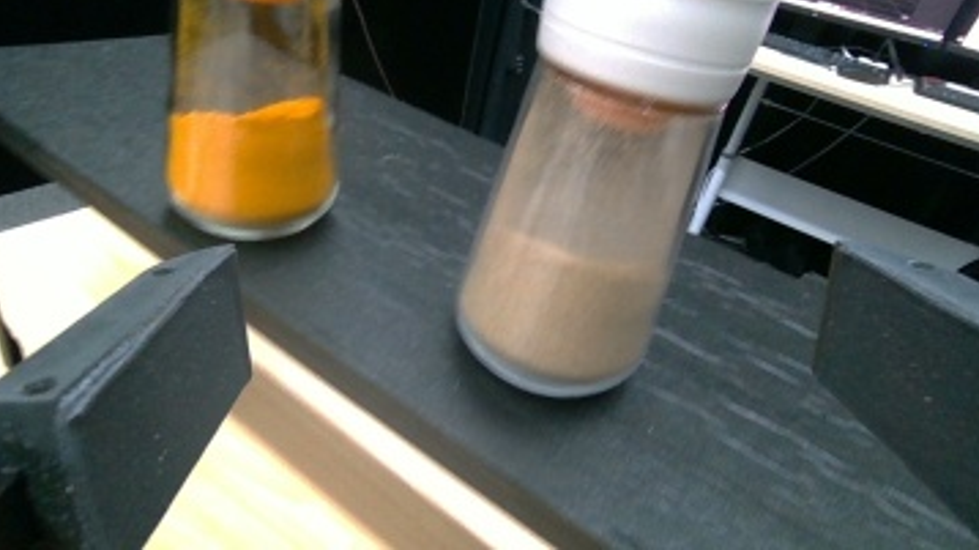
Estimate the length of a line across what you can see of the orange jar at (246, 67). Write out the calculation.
Actual span ≈ 5.0 cm
Edges: (173, 67), (337, 67)
Apparent span = 337 - 173 = 164 px
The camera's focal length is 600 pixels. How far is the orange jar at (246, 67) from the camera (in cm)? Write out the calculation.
Depth = focal length × actual span / apparent span = 600 × 5.0 / 164 = 18.3 cm
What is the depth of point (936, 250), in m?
1.655
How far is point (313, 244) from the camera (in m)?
0.207
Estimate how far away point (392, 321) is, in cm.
18.3
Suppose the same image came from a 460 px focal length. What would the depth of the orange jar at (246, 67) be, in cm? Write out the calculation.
Depth = focal length × actual span / apparent span = 460 × 5.0 / 164 = 14.0 cm
